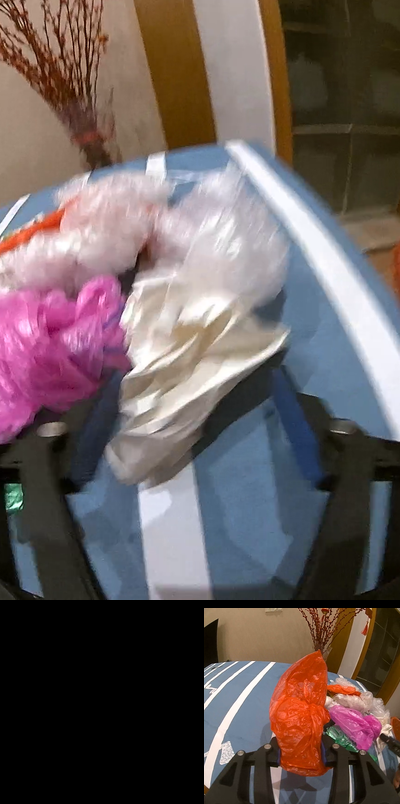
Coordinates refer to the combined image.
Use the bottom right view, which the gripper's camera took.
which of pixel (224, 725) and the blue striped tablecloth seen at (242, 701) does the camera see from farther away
Farther: the blue striped tablecloth seen at (242, 701)
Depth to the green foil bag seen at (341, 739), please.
Somewhere near 16.4 cm.
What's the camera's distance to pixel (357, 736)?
14.9 cm or so.
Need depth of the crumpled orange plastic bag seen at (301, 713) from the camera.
It's roughly 8.9 cm from the lens.
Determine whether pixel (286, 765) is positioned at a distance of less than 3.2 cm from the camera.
no
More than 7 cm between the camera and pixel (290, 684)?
yes
